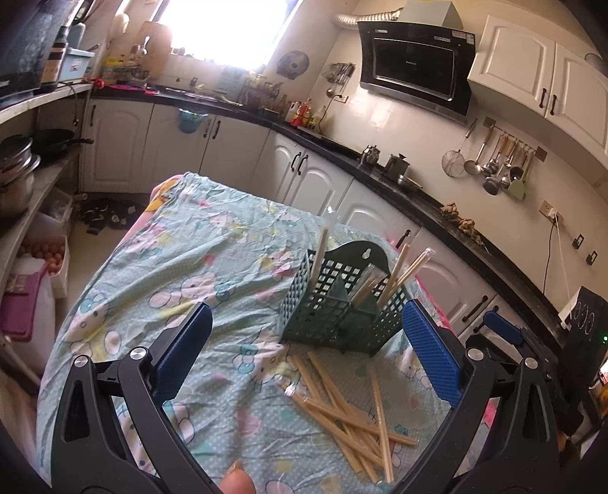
If you measured straight from the surface at (x=224, y=228) to the surface at (x=204, y=125) with a ruler, what would you get? Tell me briefly. 1086 mm
The surface at (x=133, y=193) is how far from the surface at (x=301, y=94)? Tell me briefly. About 1675 mm.
In this picture, how far from the camera is the surface at (x=314, y=354)? Tell me briefly. Maybe 315 mm.
how far is the surface at (x=155, y=160) from the surface at (x=314, y=354) in real life
Tell me briefly. Estimated: 1407 mm.
Which sits further from the lens, the surface at (x=301, y=94) or the surface at (x=133, y=193)? Tell me briefly. Probably the surface at (x=301, y=94).
